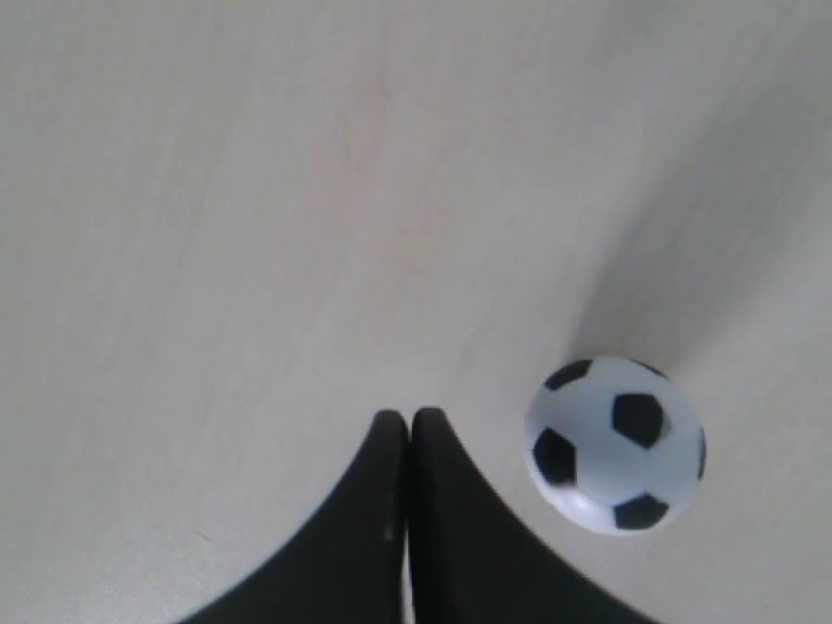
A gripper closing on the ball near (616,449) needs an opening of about 3.3 cm.
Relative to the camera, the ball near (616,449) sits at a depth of 11.7 cm.
